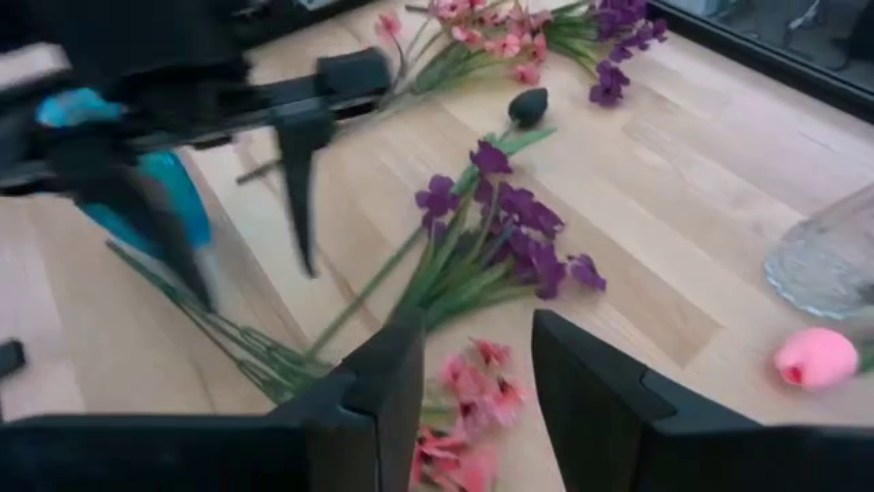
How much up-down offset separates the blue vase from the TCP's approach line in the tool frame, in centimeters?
up by 4.5
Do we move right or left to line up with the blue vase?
left
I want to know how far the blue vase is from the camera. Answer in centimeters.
22.1
